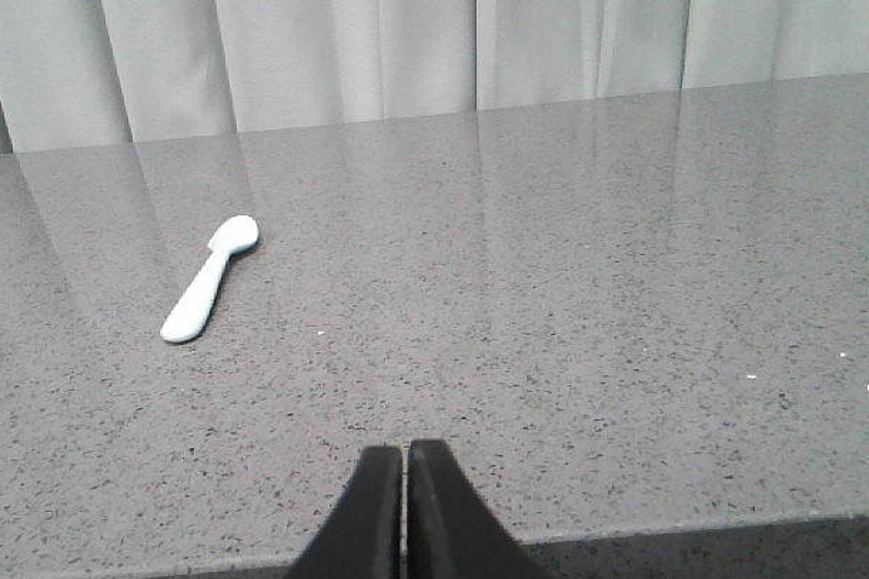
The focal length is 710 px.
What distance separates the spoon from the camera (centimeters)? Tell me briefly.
The camera is 48.2 centimetres from the spoon.
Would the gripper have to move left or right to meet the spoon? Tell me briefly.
Left!
